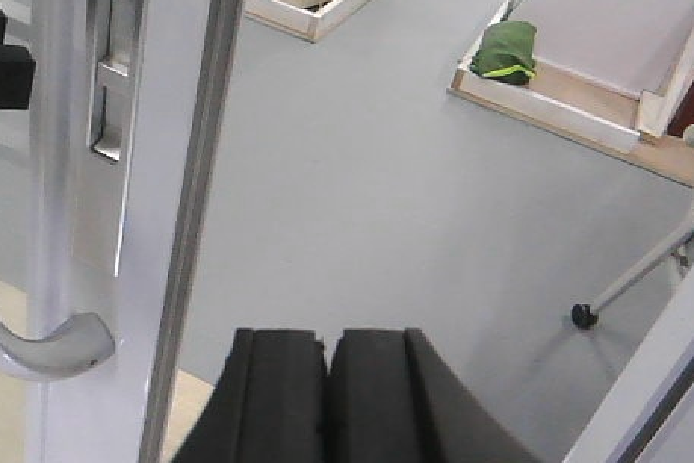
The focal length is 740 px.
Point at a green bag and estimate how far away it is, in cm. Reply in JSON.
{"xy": [504, 56], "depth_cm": 248.4}
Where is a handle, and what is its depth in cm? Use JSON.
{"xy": [80, 344], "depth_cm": 35.5}
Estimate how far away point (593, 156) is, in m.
2.418
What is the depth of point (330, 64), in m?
2.542
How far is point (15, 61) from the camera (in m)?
0.258
